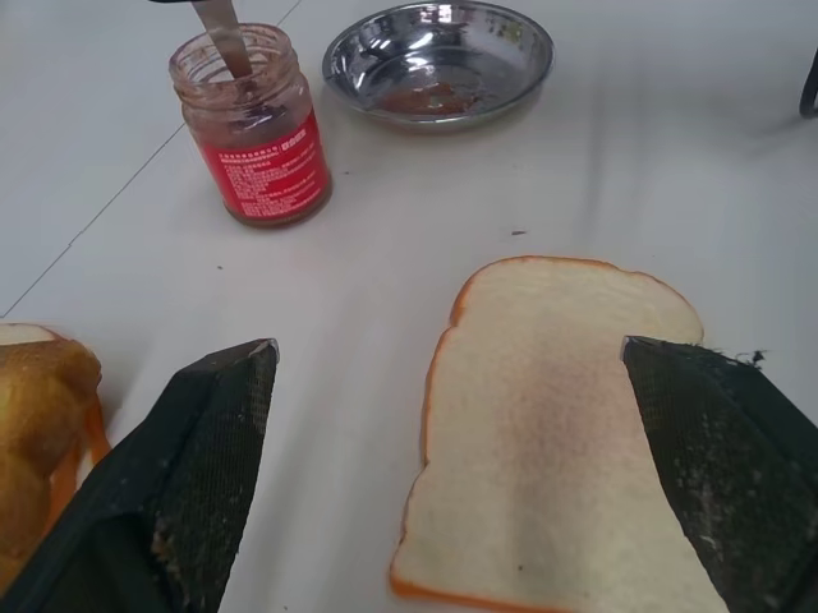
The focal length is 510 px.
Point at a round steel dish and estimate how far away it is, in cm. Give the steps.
Location: (439, 60)
Opposite edges: (322, 65), (551, 65)
Apparent span = 551 - 322 = 229 px
Real span ≈ 13.7 cm
Distance = focal length × real span / apparent span = 510 × 13.7 / 229 = 30.5 cm
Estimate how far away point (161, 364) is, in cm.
21.1
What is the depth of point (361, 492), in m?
0.17
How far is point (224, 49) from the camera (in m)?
0.20
